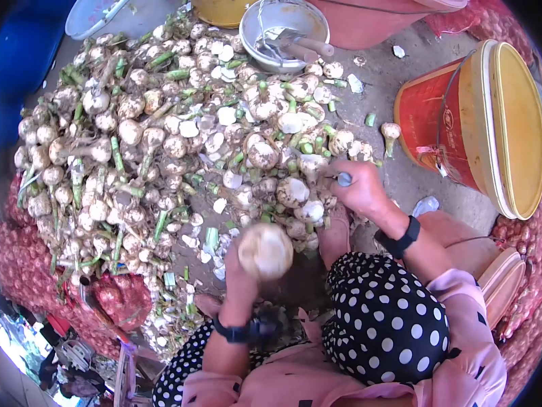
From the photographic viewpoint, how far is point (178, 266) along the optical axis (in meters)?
0.654

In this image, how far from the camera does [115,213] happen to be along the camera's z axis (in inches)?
14.09

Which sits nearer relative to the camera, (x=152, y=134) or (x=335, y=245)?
(x=152, y=134)

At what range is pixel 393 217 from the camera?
279 millimetres

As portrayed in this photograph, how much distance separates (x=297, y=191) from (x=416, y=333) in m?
0.308

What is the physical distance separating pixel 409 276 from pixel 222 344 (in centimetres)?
29.8

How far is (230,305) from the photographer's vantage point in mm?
275

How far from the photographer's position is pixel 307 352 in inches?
12.73

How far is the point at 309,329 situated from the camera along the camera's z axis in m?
0.372

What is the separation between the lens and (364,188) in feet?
0.921

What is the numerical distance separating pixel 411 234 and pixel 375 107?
37.1 centimetres

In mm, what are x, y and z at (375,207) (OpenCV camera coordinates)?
(157, 5, 284)

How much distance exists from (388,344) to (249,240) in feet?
0.626

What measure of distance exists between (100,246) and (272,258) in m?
0.454

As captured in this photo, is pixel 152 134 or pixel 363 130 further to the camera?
pixel 363 130

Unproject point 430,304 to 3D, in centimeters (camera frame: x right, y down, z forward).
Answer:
(17.8, 10.8, 15.8)

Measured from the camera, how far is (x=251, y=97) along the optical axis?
38.5cm

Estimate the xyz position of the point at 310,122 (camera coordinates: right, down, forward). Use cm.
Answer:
(8.5, -17.2, 41.3)

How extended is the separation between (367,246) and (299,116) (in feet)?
1.396

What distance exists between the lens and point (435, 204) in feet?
1.562
